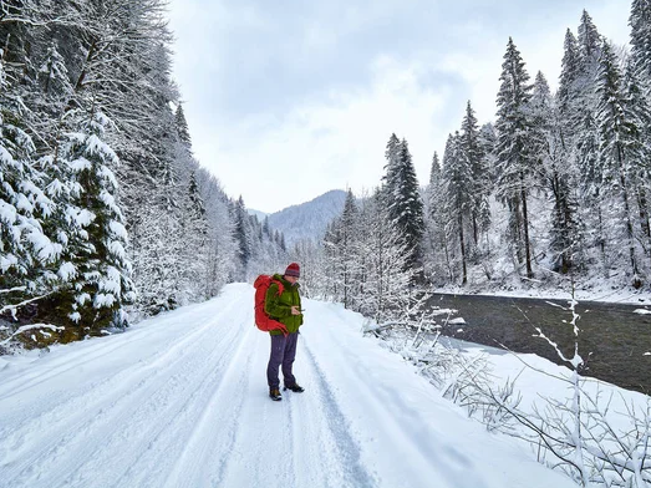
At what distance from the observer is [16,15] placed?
7561 mm

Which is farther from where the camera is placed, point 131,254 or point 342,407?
point 131,254

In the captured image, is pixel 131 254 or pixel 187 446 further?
pixel 131 254

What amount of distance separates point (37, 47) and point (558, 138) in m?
26.6

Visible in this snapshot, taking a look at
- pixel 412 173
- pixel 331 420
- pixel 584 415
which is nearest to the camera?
pixel 331 420

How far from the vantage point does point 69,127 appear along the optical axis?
9943 millimetres

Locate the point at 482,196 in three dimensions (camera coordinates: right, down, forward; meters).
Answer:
(17.66, -5.36, 33.02)

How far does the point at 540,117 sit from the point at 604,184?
21.0 feet

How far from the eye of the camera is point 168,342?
298 inches

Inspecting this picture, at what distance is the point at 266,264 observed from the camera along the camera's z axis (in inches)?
3079

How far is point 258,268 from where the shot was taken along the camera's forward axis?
75694 mm

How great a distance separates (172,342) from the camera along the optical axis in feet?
24.9

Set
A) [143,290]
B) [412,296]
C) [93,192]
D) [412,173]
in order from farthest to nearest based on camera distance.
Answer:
[412,173] → [143,290] → [412,296] → [93,192]

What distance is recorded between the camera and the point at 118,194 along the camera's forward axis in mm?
11419

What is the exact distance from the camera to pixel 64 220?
322 inches

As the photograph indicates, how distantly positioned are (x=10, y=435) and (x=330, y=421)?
322 cm

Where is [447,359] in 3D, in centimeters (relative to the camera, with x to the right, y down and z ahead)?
(259, 242, 626)

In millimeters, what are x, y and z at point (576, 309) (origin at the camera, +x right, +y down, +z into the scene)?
(14218, 3689, 16320)

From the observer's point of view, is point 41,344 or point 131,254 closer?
point 41,344

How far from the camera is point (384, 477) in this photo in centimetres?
253

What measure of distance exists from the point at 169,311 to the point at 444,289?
27.0 meters

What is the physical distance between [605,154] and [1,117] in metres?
28.7

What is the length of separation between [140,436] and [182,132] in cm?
3433
